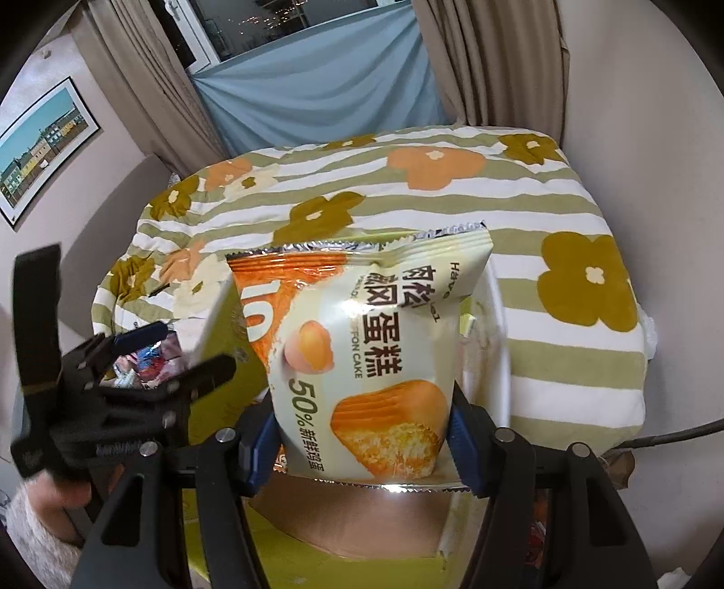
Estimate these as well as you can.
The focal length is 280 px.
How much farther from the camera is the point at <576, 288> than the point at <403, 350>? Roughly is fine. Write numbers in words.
thirty-five centimetres

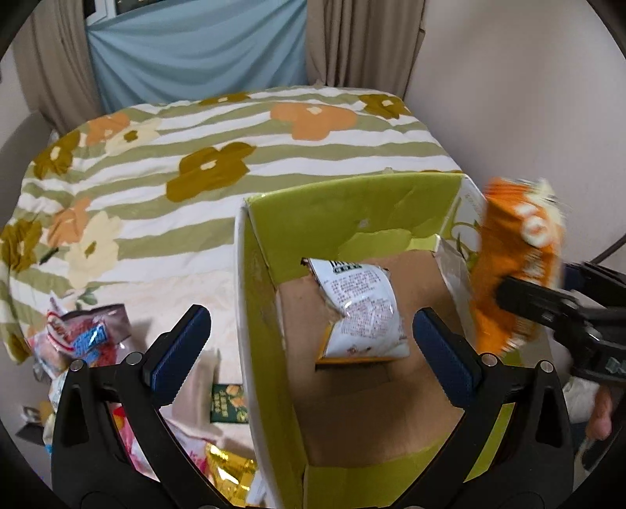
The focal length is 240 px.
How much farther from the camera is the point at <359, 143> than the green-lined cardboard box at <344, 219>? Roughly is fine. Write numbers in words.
fifty-one centimetres

